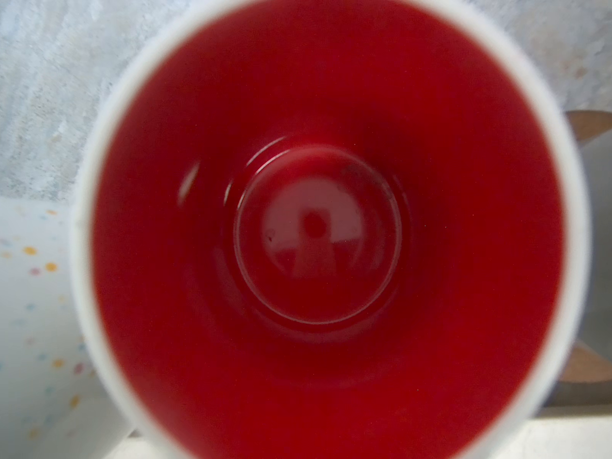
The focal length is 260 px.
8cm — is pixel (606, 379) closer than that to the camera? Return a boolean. false
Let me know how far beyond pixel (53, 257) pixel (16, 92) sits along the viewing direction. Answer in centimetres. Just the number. 9.0
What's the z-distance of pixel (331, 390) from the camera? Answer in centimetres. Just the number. 7.1
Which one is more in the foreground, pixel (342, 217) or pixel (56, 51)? pixel (342, 217)
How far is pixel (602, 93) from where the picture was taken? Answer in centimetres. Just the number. 11.8
